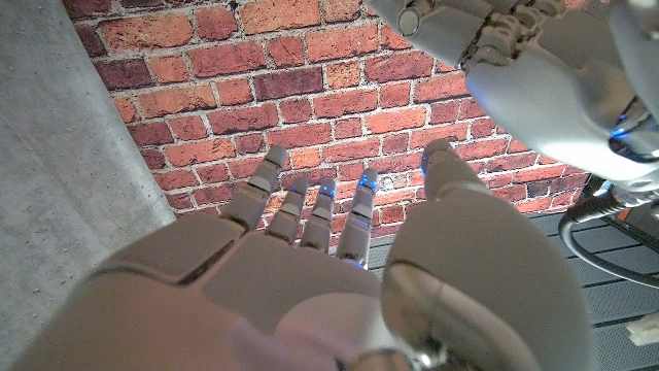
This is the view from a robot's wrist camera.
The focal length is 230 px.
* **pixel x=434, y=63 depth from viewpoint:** 0.611 m
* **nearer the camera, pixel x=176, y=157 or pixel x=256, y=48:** pixel x=256, y=48
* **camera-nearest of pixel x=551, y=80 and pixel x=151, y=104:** pixel x=551, y=80
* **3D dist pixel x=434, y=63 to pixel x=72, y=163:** 0.914 m
